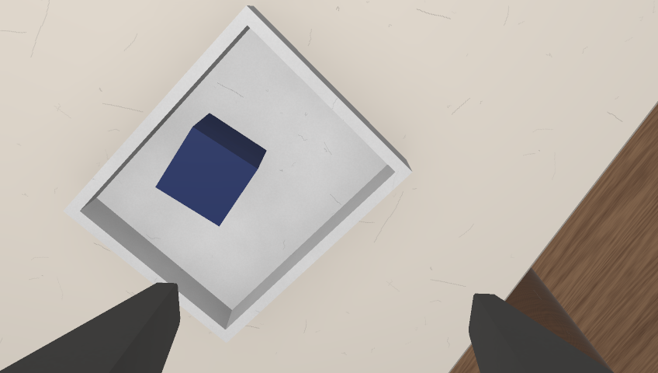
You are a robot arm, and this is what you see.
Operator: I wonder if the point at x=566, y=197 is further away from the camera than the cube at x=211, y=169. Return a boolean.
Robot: true
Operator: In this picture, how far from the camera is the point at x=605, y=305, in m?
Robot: The depth of the point at x=605, y=305 is 1.137 m.
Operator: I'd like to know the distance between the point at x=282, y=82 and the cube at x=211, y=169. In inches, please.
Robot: Measured in 3D, the distance from the point at x=282, y=82 to the cube at x=211, y=169 is 2.1 in.
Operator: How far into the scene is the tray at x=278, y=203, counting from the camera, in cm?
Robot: The depth of the tray at x=278, y=203 is 26.3 cm.
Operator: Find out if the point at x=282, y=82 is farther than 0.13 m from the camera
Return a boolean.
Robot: true
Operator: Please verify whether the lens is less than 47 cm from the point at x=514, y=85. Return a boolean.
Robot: true
